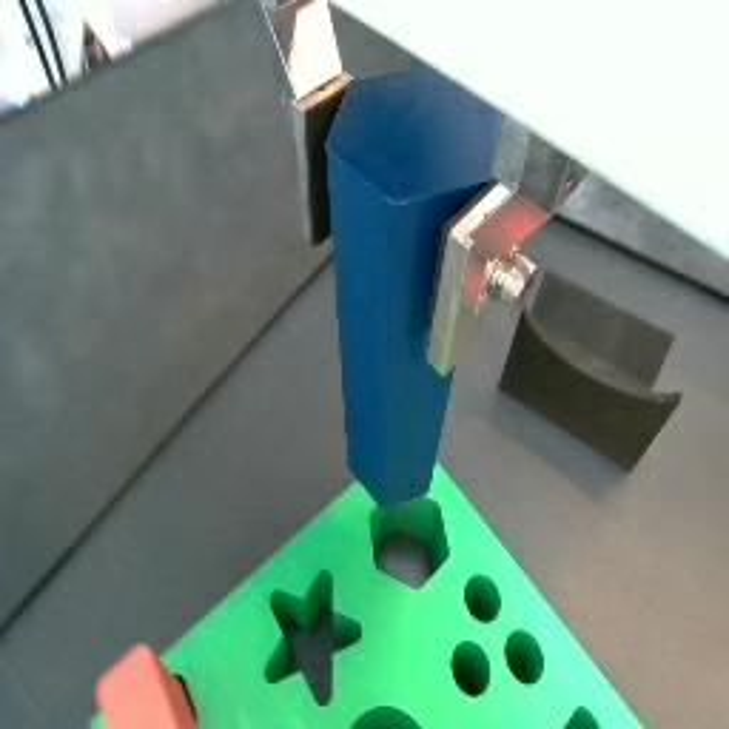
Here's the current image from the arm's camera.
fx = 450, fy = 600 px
Q: I need to know: is pixel (183, 357) over 10 in from the camera?
A: Yes.
Q: Is pixel (169, 152) more remote from the camera than pixel (163, 542)?
A: Yes.
Q: Pixel (214, 434): more than 30 in from the lens or not?
A: No.
Q: Estimate the distance from the camera to pixel (152, 175).
A: 14.8 in.
Q: What's the depth to pixel (246, 360)?
A: 16.6 in.
Q: please estimate depth for pixel (297, 385)
A: 16.0 in.
Q: Now find how far pixel (246, 360) is from pixel (152, 175).
A: 5.7 in.
Q: Any idea how far pixel (163, 542) is from pixel (214, 434)?
A: 3.0 in.
